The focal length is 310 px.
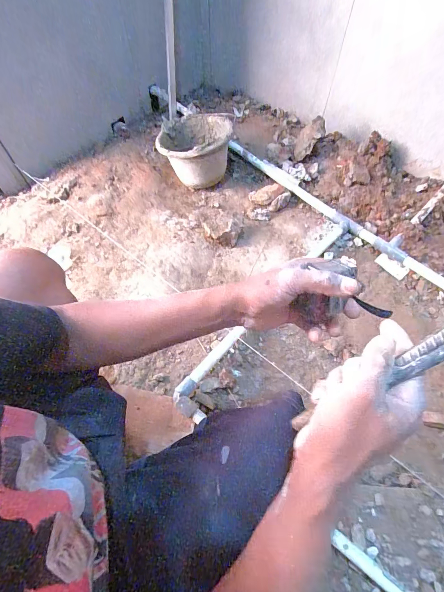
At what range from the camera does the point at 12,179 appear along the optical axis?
3.505 ft

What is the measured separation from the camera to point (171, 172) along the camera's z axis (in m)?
1.137

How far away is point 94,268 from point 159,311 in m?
0.617

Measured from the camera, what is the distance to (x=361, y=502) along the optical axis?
661 millimetres

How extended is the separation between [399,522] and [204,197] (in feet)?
3.339

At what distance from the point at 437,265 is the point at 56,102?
141.5 cm

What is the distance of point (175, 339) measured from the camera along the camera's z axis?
1.259ft

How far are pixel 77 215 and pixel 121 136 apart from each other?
455 millimetres

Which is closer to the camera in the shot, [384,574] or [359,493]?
[384,574]

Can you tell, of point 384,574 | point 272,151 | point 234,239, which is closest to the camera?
point 384,574

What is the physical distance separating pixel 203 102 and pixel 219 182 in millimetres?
467

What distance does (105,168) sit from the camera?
1114 millimetres

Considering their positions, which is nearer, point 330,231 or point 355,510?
point 355,510

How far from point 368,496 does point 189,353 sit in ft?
1.665

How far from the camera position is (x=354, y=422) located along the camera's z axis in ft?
0.726

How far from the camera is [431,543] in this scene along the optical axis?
0.626m

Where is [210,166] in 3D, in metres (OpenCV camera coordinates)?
(-0.036, -0.420, 1.004)

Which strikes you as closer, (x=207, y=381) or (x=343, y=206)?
(x=207, y=381)

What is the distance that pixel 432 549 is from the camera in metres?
0.621

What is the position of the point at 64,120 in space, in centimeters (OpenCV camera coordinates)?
(-61.1, -68.1, 120.5)

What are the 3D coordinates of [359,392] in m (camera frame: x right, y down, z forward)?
(0.101, 0.071, 0.229)

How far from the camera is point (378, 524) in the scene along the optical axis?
0.642 m

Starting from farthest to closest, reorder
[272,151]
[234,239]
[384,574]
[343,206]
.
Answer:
1. [272,151]
2. [343,206]
3. [234,239]
4. [384,574]
